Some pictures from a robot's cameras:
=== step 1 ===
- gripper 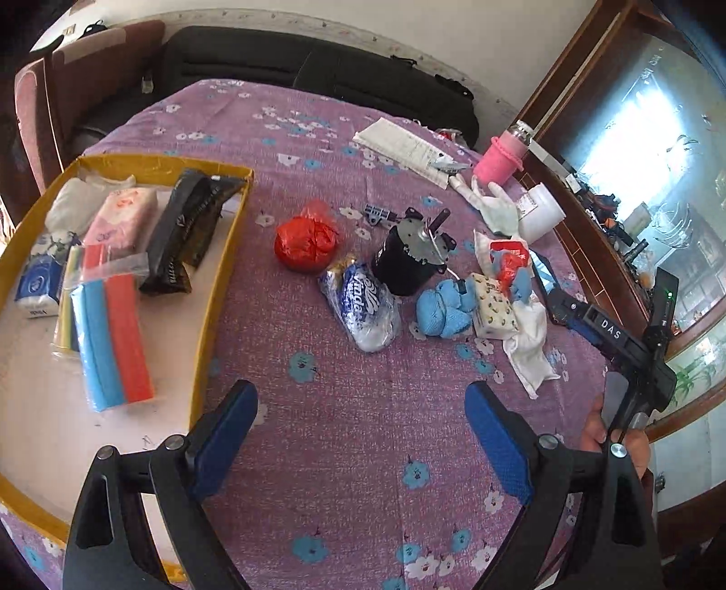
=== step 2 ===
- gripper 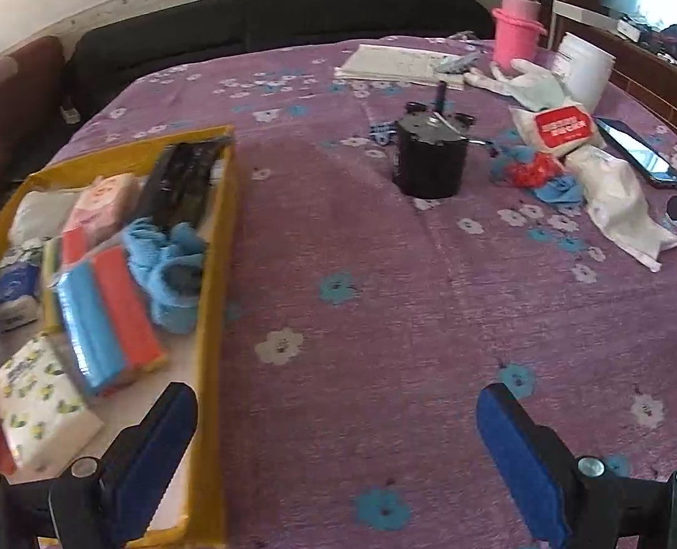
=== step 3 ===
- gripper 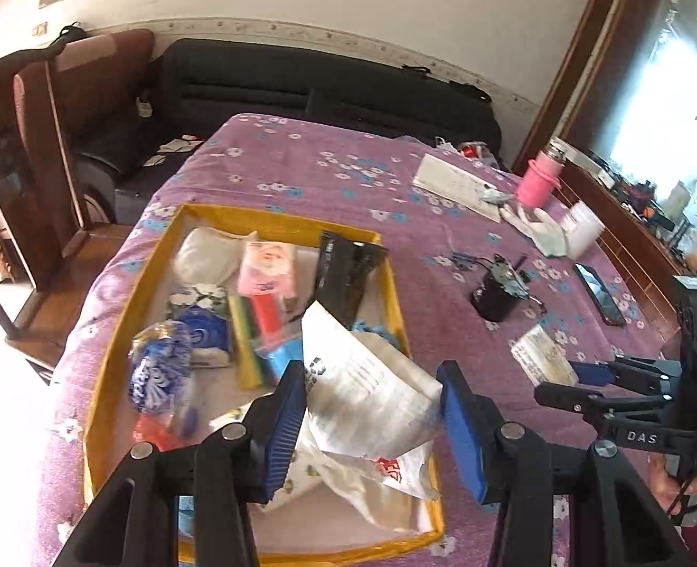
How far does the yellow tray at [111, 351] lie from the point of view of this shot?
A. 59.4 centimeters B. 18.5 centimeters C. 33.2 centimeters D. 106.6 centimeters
B
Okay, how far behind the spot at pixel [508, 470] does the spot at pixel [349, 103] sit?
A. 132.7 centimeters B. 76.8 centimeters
A
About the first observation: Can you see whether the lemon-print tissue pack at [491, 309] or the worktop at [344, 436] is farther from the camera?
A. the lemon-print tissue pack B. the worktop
A
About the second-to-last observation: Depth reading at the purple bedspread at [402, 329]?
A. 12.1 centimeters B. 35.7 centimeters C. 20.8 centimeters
C
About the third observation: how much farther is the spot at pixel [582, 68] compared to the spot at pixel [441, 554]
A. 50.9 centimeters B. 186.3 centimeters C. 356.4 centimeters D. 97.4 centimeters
D
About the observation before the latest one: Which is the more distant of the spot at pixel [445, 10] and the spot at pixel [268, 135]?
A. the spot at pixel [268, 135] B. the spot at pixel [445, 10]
B
